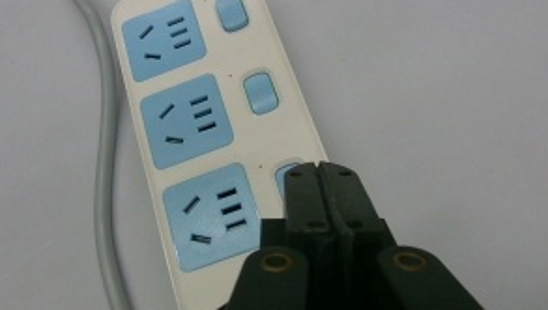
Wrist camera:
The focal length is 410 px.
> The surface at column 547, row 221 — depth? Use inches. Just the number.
6
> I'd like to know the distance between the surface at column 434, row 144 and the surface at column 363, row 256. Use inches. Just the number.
5
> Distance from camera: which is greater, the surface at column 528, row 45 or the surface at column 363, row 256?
surface at column 528, row 45
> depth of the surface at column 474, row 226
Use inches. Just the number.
6
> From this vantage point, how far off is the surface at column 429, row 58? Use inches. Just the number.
8
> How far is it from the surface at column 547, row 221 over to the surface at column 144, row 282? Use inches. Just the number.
7
